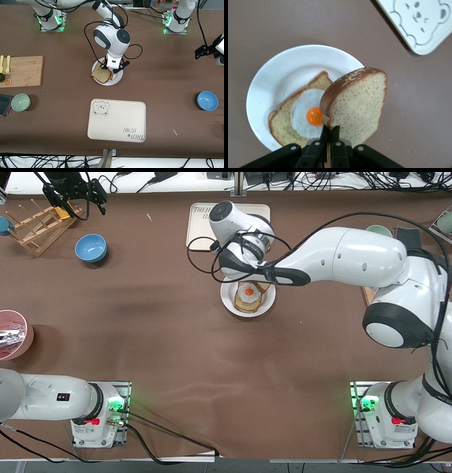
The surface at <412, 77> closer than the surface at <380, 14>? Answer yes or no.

No.

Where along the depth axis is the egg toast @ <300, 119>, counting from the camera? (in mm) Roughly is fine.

243 mm.

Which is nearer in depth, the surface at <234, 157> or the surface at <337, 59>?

The surface at <337, 59>.

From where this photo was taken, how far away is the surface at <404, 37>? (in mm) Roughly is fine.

263 mm.

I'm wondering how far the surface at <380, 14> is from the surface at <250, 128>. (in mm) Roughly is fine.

328 mm.

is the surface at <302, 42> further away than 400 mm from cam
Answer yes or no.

No.

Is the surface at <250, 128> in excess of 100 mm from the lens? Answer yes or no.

Yes.

